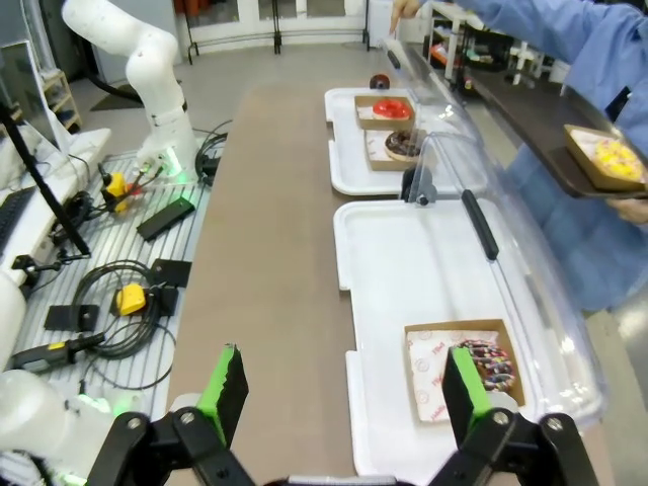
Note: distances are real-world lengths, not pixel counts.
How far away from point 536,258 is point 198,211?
76.8cm

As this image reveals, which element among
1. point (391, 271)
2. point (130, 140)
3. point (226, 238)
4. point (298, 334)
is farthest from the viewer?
point (130, 140)

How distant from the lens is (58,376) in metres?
0.573

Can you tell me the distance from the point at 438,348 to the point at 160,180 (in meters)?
0.847

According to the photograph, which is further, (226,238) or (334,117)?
(334,117)

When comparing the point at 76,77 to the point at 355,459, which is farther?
the point at 76,77

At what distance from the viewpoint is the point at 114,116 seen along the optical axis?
285.1 cm

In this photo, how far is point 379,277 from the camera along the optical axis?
54.8cm

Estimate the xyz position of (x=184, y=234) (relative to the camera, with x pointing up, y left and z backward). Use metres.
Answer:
(0.040, 0.335, -0.835)

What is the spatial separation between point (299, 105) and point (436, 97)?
46.3cm

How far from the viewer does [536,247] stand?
0.369 meters

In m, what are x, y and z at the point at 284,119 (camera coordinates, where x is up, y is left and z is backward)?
(0.334, 0.104, -0.889)

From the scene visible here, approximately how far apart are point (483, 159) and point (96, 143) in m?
1.143

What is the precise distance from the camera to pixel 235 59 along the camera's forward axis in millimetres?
3505

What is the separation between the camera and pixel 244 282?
1.822ft

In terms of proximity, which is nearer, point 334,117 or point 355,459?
point 355,459

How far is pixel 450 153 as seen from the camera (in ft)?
1.533

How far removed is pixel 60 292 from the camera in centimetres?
70.9

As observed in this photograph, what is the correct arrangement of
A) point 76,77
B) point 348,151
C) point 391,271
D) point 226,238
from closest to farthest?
point 391,271 < point 226,238 < point 348,151 < point 76,77

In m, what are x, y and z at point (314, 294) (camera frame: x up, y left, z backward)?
(-0.063, 0.015, -0.538)

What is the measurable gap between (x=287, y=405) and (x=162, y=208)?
671mm

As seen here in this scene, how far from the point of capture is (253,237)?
24.31 inches

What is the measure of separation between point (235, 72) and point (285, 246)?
325.2 cm
